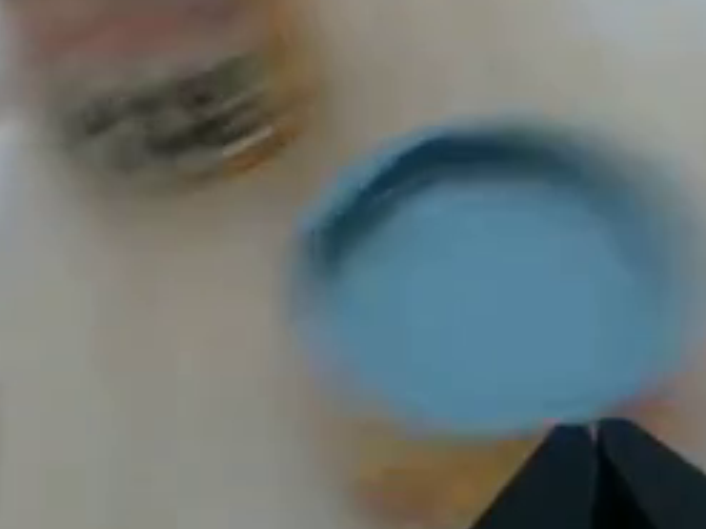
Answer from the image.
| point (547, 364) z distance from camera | 0.138 metres |
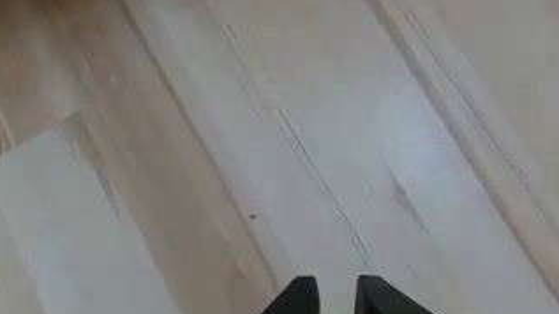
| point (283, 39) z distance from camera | 0.214 metres |
